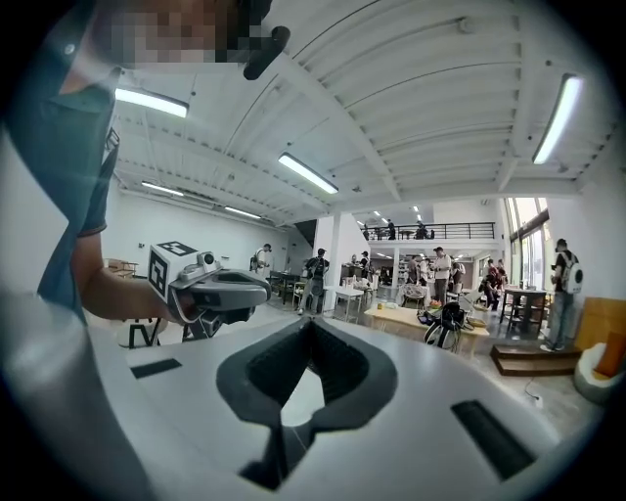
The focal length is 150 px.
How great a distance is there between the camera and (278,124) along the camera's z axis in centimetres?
145.6

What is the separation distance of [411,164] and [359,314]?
10.267 ft

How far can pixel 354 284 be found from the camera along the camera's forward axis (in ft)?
10.602

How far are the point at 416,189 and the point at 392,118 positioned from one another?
1641 millimetres

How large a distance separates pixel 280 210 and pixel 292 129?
3228mm

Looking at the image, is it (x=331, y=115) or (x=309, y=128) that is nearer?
(x=331, y=115)

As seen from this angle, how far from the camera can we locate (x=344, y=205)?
3.504m

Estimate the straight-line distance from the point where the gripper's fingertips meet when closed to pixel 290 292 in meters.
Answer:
4.459

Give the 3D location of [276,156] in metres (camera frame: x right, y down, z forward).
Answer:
(-0.618, -1.448, 2.081)

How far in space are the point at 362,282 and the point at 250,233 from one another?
4382 mm

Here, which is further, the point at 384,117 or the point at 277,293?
the point at 277,293

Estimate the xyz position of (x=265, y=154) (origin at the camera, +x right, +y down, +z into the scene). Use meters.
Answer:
(-0.788, -1.476, 2.041)

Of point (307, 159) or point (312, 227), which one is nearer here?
point (307, 159)

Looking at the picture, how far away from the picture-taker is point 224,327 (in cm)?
208.2

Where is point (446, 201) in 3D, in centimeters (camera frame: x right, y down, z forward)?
(239.8, -82.9, 206.6)

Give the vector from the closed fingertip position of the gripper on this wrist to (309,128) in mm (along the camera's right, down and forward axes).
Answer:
(-59, -1496, 1397)

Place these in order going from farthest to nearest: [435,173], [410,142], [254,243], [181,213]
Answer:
[254,243]
[181,213]
[435,173]
[410,142]

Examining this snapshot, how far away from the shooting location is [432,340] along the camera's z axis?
3.485 ft

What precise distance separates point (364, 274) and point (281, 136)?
448.1cm

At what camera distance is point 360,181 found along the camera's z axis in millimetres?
2563

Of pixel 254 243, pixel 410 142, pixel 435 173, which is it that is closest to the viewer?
pixel 410 142

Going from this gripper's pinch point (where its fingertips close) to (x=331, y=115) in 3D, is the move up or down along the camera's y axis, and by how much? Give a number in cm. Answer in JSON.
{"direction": "up", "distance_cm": 135.8}

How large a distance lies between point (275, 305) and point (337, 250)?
2.193 meters

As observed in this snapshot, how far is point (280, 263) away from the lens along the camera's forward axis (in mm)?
6092

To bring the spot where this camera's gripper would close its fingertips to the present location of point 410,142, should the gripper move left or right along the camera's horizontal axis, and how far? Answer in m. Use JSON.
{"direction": "right", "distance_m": 1.200}

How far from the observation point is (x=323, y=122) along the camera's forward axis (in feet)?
4.585

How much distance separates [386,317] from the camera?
58.95 inches
